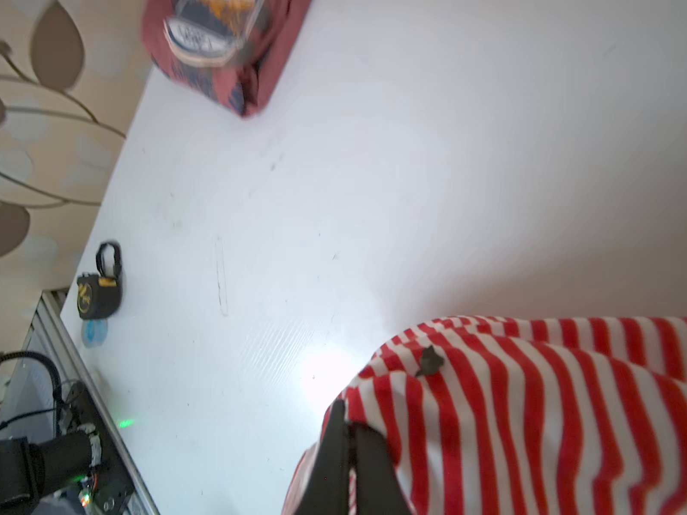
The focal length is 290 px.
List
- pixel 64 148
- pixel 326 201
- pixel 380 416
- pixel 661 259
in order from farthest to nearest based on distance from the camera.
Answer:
pixel 64 148 > pixel 326 201 > pixel 661 259 > pixel 380 416

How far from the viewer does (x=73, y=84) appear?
1.504 ft

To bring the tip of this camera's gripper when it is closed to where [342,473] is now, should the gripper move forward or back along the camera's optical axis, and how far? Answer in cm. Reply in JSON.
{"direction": "back", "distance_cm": 3.1}

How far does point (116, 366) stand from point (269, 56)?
46.8cm

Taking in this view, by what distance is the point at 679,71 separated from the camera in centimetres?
17.0

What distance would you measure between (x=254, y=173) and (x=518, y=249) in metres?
0.28

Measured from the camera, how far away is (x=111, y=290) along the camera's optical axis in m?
0.44

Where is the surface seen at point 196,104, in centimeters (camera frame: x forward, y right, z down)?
(39.3, -20.0, -19.7)

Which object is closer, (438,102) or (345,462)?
(345,462)

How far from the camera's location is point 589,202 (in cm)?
18.8

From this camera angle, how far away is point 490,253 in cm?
21.4

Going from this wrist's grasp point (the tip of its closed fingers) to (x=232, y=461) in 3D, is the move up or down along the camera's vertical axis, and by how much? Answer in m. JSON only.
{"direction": "down", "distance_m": 0.162}

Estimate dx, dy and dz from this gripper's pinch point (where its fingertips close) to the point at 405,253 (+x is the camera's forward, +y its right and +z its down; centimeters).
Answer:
(15.0, 5.2, -5.2)

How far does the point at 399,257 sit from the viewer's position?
0.25m

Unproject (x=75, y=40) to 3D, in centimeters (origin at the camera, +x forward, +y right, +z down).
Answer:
(43.7, -40.3, -30.6)

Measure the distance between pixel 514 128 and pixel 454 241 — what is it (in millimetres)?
90

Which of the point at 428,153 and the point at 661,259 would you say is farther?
the point at 428,153

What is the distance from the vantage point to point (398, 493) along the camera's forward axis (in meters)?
0.06

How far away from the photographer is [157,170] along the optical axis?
0.43 metres

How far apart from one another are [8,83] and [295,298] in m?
0.51

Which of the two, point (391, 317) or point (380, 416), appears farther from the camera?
point (391, 317)

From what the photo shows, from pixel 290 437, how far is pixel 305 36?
395 mm

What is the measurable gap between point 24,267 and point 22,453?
0.32m

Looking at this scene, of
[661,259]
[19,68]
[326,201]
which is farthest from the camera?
[19,68]

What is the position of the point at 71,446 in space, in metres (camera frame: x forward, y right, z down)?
(0.411, -0.375, 0.243)

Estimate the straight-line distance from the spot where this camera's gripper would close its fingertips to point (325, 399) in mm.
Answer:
195

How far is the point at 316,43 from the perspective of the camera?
30.4cm
